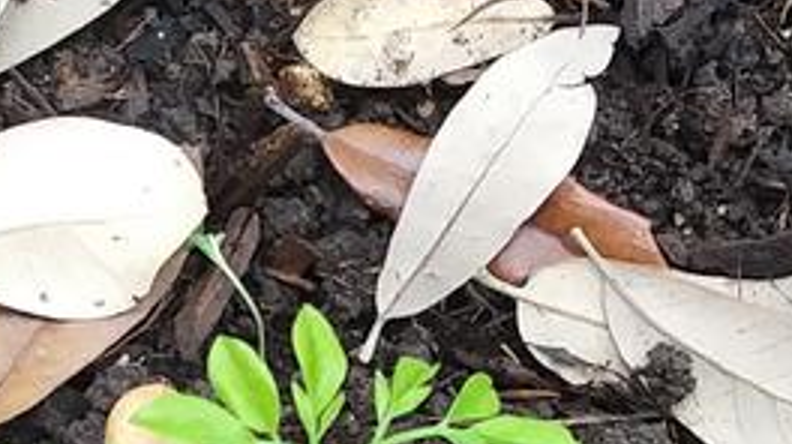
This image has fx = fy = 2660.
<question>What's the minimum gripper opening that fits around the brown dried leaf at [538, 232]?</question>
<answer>approximately 16mm</answer>
